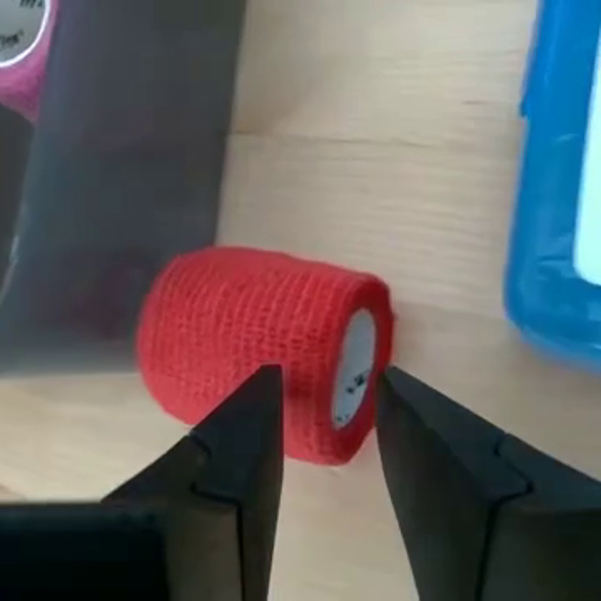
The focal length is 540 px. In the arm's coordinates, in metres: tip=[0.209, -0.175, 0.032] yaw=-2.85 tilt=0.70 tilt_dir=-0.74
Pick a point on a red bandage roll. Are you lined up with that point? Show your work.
Red bandage roll: at (262, 349)
Spot straight below the gripper: (342, 391)
Offset right in the image ≈ -0.016 m
Offset up in the image ≈ 0.009 m
Image right, in the arm's axes = (cos(yaw), sin(yaw)) = (cos(-2.85), sin(-2.85)) = (-0.958, -0.287)
Image up, in the arm's axes = (-sin(yaw), cos(yaw)) = (0.287, -0.958)
Move = offset right · image right + offset up · image up = -0.016 · (-0.958, -0.287) + 0.009 · (0.287, -0.958) = (0.018, -0.004) m
Target = tip + move = (0.209, -0.175) + (0.018, -0.004) = (0.227, -0.179) m
Length of the move = √(0.018² + (-0.004)²) = 0.018 m
Lined up (within 0.02 m)? 0.018 < 0.02, so yes
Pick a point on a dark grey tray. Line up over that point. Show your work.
Dark grey tray: at (112, 184)
Spot straight below the gripper: (342, 391)
Offset right in the image ≈ -0.059 m
Offset up in the image ≈ 0.054 m
Image right, in the arm's axes = (cos(yaw), sin(yaw)) = (cos(-2.85), sin(-2.85)) = (-0.958, -0.287)
Image up, in the arm's axes = (-sin(yaw), cos(yaw)) = (0.287, -0.958)
Move = offset right · image right + offset up · image up = -0.059 · (-0.958, -0.287) + 0.054 · (0.287, -0.958) = (0.072, -0.035) m
Target = tip + move = (0.209, -0.175) + (0.072, -0.035) = (0.281, -0.210) m
Length of the move = √(0.072² + (-0.035)²) = 0.080 m
Lined up already (within 0.02 m)? 0.080 ≥ 0.02, so no
